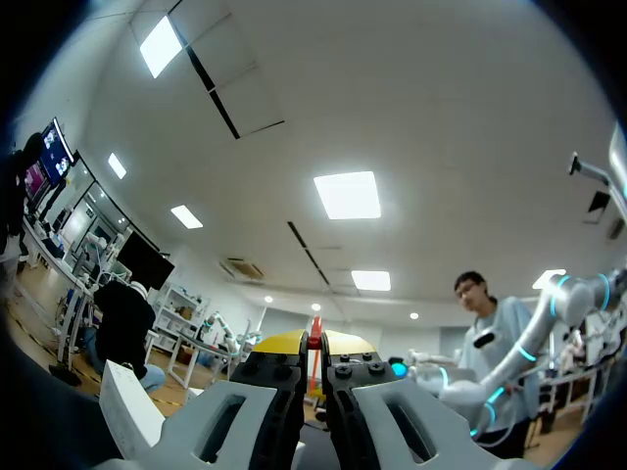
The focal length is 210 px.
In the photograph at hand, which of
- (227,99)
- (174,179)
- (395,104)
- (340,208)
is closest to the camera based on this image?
(395,104)

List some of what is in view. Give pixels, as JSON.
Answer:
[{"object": "red tape", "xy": [315, 339]}]

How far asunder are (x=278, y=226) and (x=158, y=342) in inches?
142.51

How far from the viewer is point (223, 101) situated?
4.721ft

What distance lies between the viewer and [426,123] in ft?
4.15

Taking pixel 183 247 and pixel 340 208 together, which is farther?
pixel 183 247

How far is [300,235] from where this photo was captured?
2872mm

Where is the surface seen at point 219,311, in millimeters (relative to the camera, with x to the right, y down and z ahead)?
(-2619, 1874, 4894)

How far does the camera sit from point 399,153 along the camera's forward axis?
1.57 m

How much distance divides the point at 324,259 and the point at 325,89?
2.45 m

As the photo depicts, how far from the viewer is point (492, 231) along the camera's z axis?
1.88 m

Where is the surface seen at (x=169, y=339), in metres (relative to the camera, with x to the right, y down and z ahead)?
(-3.196, 2.107, 3.272)

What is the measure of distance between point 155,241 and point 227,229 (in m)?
3.32

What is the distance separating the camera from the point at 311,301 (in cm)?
465.5

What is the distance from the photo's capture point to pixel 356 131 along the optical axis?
1.51 m

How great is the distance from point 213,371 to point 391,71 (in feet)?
20.05

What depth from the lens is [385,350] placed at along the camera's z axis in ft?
14.92

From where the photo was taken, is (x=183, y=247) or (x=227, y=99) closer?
(x=227, y=99)
